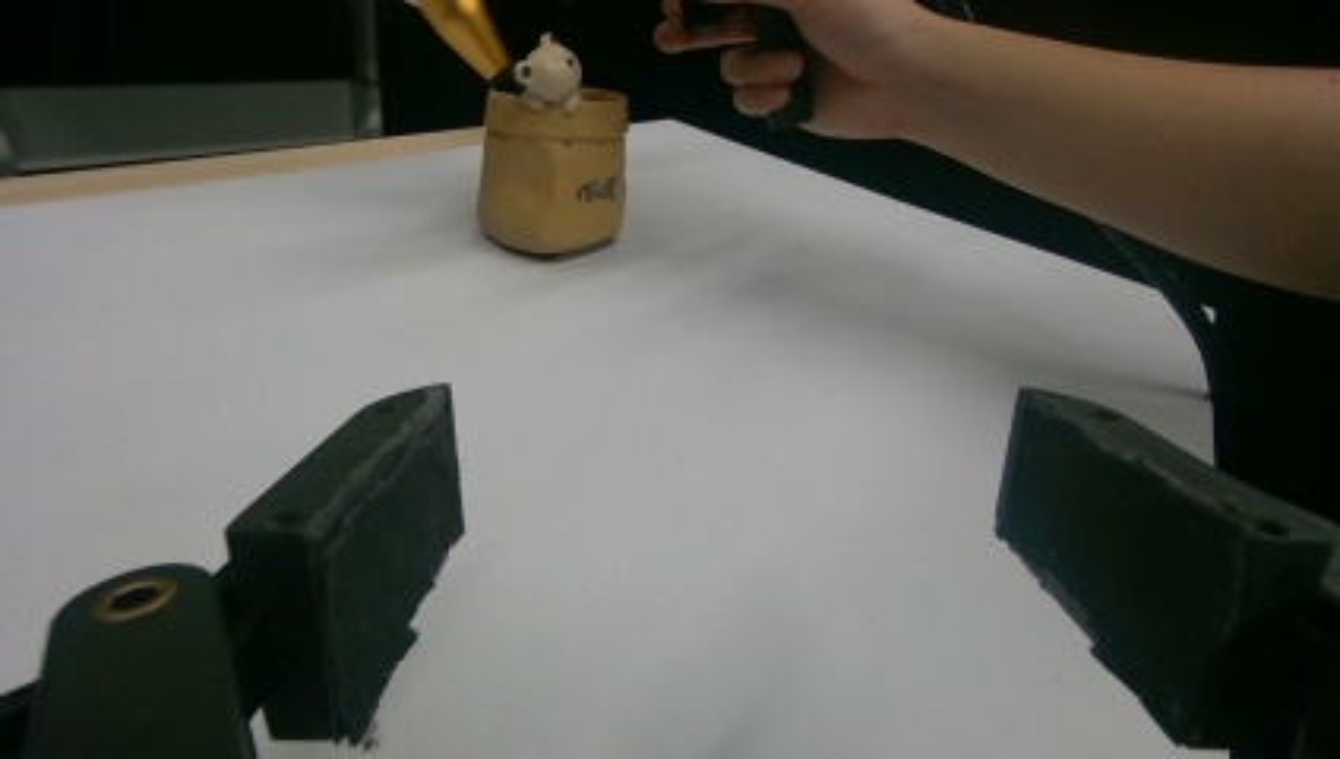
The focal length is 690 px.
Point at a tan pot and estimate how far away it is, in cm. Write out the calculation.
Position in the image: (551, 175)
Endpoints: (549, 255), (555, 106)
Size in pixels = sqrt((555 - 549)^2 + (255 - 106)^2) = 149 px
True size: about 7.4 cm
Distance from the camera = focal length * true size / size in pixels = 690 * 7.4 / 149 = 34.3 cm
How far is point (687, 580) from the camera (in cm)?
20.8
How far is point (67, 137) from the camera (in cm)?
137.7
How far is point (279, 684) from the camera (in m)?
0.07
